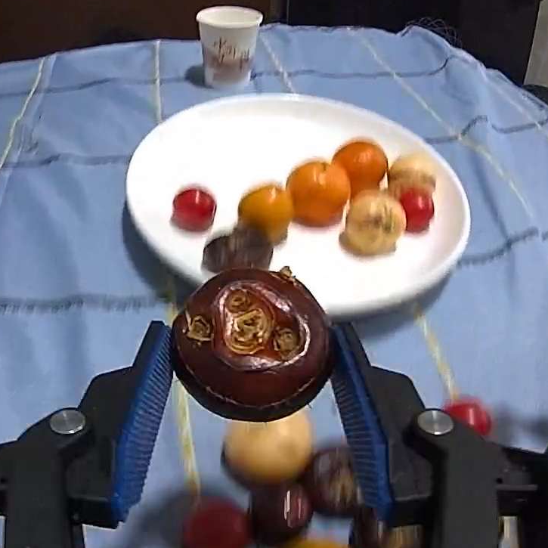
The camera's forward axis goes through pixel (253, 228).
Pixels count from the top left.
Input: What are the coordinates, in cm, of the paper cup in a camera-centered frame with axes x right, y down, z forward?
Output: (-2.2, -20.1, 46.5)
